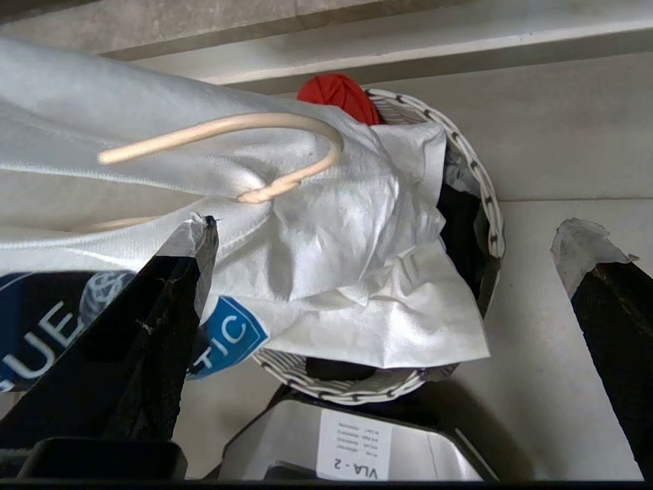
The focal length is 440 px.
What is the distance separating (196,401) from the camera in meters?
1.016

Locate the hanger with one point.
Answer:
(258, 121)

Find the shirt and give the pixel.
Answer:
(337, 273)

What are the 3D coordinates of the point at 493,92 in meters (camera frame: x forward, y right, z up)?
(0.751, 0.291, 0.265)

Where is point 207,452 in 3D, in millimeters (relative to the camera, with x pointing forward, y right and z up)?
(994, -264, -460)

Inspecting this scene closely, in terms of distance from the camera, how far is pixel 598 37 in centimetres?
63.3

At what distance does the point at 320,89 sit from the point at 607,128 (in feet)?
1.584

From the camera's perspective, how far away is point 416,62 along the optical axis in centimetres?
74.7

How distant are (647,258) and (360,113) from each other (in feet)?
1.643

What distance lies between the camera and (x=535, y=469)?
69.8cm

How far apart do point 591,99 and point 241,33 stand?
22.30 inches

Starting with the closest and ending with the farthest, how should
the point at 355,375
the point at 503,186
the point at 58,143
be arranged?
1. the point at 58,143
2. the point at 355,375
3. the point at 503,186

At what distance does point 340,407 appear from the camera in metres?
0.611

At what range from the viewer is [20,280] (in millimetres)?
183

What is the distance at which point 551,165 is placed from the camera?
0.707 metres

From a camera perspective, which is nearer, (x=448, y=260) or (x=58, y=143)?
(x=58, y=143)

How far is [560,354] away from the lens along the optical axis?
27.09 inches

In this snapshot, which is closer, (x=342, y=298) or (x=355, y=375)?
(x=342, y=298)

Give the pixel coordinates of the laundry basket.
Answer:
(479,197)

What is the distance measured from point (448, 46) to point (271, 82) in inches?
14.62
